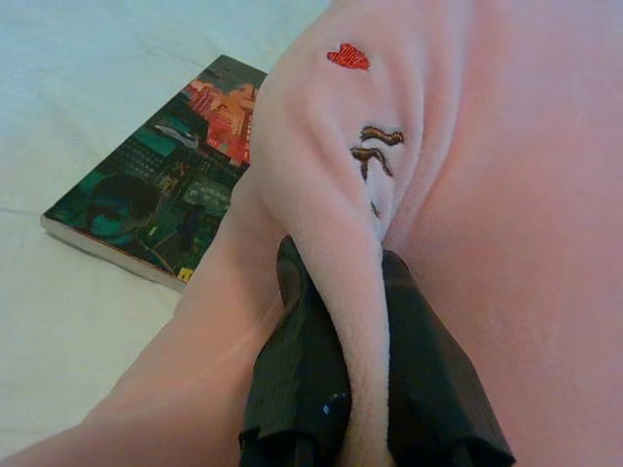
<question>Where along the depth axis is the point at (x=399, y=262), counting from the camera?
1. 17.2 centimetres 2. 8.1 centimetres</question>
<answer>2</answer>
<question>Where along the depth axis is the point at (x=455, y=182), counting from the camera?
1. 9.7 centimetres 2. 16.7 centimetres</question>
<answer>1</answer>
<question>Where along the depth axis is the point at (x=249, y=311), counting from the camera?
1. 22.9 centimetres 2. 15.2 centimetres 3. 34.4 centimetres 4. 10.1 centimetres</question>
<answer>4</answer>
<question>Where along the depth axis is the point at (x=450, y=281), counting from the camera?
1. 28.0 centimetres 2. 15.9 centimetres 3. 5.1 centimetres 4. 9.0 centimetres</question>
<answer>4</answer>
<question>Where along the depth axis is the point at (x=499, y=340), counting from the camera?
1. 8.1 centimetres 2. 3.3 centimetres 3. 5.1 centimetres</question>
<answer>1</answer>
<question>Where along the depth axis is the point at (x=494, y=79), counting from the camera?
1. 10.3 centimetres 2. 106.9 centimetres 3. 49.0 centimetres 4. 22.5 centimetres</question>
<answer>1</answer>
